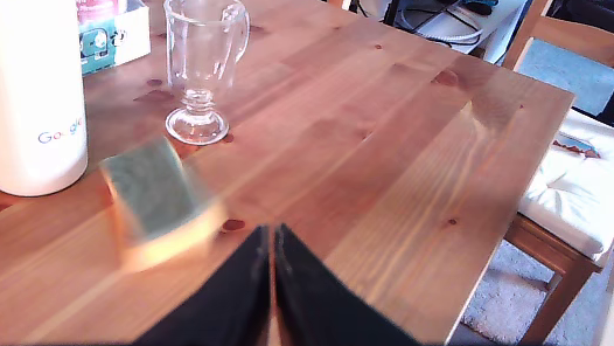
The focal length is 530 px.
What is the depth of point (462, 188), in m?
0.454
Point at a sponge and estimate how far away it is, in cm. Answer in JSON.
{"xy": [155, 191], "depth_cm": 36.4}
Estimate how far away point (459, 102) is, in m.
0.580
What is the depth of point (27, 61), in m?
0.322
